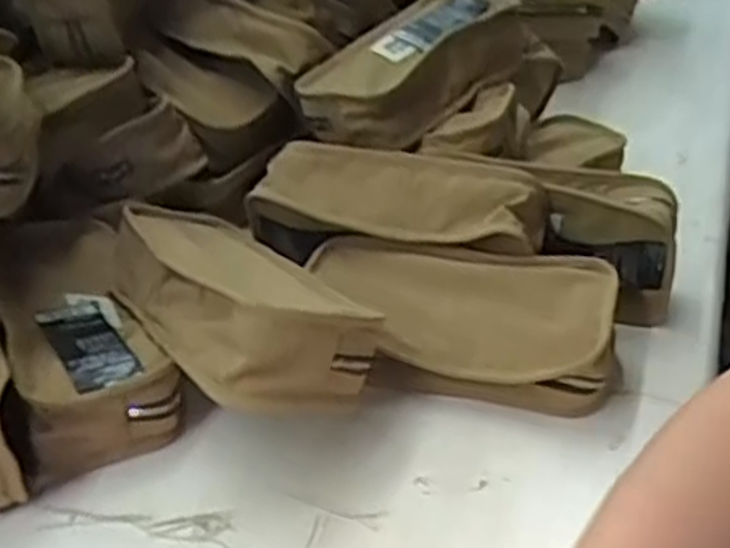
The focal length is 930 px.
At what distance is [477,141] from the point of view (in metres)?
0.635

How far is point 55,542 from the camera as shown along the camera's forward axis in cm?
45.9

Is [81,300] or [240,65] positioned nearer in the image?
[81,300]

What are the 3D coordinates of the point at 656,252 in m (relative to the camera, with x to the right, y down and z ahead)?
(0.182, -0.014, 0.576)

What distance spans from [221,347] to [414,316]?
0.134 metres

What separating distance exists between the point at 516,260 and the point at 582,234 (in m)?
0.061

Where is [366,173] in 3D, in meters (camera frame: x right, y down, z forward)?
(0.001, -0.066, 0.607)

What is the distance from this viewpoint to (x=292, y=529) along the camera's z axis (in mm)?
465

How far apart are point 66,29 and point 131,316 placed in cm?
23.0

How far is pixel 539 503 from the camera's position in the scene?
1.538ft

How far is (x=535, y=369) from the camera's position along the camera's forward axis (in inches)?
20.46

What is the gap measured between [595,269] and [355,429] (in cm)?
16.8

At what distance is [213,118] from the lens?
29.33 inches

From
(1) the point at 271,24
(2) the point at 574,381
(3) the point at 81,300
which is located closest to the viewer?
(2) the point at 574,381

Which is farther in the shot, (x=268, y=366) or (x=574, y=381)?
(x=574, y=381)

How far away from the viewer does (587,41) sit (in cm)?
116.2

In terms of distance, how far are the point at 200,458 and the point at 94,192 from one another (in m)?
0.264

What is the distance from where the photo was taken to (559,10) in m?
1.072

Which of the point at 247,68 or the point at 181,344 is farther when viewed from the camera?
the point at 247,68

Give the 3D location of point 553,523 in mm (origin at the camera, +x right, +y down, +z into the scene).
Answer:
(93, 123, 456)

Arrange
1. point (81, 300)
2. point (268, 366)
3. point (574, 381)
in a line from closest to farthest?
1. point (268, 366)
2. point (574, 381)
3. point (81, 300)

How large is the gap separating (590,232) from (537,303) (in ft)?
0.258

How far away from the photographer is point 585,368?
1.661 feet
